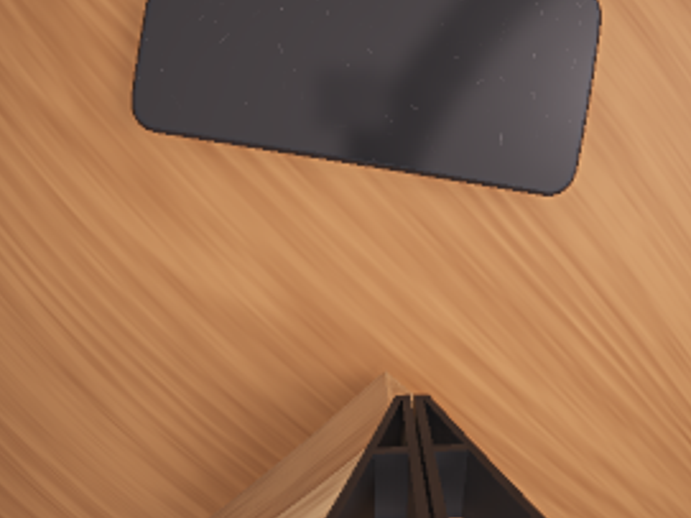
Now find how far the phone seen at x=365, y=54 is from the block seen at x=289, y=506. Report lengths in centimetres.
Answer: 14.4 centimetres
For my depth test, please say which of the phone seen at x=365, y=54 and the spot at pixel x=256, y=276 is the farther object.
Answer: The spot at pixel x=256, y=276
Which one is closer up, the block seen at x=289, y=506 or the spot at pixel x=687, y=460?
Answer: The block seen at x=289, y=506
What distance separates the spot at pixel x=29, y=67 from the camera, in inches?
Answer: 6.3 inches
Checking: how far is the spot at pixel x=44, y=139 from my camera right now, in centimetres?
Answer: 16.7 centimetres
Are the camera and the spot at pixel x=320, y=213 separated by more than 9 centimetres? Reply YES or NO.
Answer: YES
